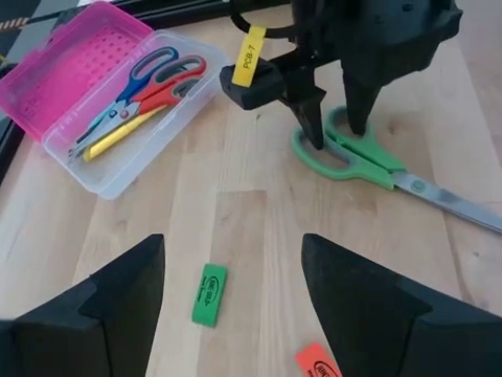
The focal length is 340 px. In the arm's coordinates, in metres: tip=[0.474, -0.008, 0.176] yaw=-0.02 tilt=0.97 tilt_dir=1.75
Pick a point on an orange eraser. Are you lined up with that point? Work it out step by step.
Orange eraser: at (319, 357)
Going straight down, the gripper lands at: (285, 346)
Error right in the picture ≈ 0.022 m
Error up in the picture ≈ -0.010 m
Picture right, in the arm's axes = (cos(yaw), sin(yaw)) = (cos(-0.02), sin(-0.02)) = (1.000, -0.020)
Picture up, in the arm's axes = (-sin(yaw), cos(yaw)) = (0.020, 1.000)
Move = error right * picture right + error up * picture up = 0.022 * (1.000, -0.020) + (-0.010) * (0.020, 1.000) = (0.022, -0.010) m
Target = tip + move = (0.474, -0.008) + (0.022, -0.010) = (0.496, -0.018) m
Distance to move = sqrt(0.022^2 + (-0.010)^2) = 0.024 m
Lined up (within 0.02 m)? 0.024 >= 0.02, so no
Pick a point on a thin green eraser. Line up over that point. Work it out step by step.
Thin green eraser: at (214, 273)
Going straight down, the gripper lands at: (285, 346)
Error right in the picture ≈ -0.051 m
Error up in the picture ≈ 0.059 m
Picture right, in the arm's axes = (cos(yaw), sin(yaw)) = (cos(-0.02), sin(-0.02)) = (1.000, -0.020)
Picture up, in the arm's axes = (-sin(yaw), cos(yaw)) = (0.020, 1.000)
Move = error right * picture right + error up * picture up = -0.051 * (1.000, -0.020) + 0.059 * (0.020, 1.000) = (-0.050, 0.060) m
Target = tip + move = (0.474, -0.008) + (-0.050, 0.060) = (0.424, 0.052) m
Distance to move = sqrt((-0.050)^2 + 0.060^2) = 0.078 m
Lined up before the move (within 0.02 m)? 0.078 >= 0.02, so no
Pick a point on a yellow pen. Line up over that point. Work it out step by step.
Yellow pen: at (105, 142)
Going straight down, the gripper lands at: (285, 346)
Error right in the picture ≈ -0.179 m
Error up in the picture ≈ 0.226 m
Picture right, in the arm's axes = (cos(yaw), sin(yaw)) = (cos(-0.02), sin(-0.02)) = (1.000, -0.020)
Picture up, in the arm's axes = (-sin(yaw), cos(yaw)) = (0.020, 1.000)
Move = error right * picture right + error up * picture up = -0.179 * (1.000, -0.020) + 0.226 * (0.020, 1.000) = (-0.174, 0.230) m
Target = tip + move = (0.474, -0.008) + (-0.174, 0.230) = (0.300, 0.222) m
Distance to move = sqrt((-0.174)^2 + 0.230^2) = 0.288 m
Lined up before the move (within 0.02 m)? 0.288 >= 0.02, so no
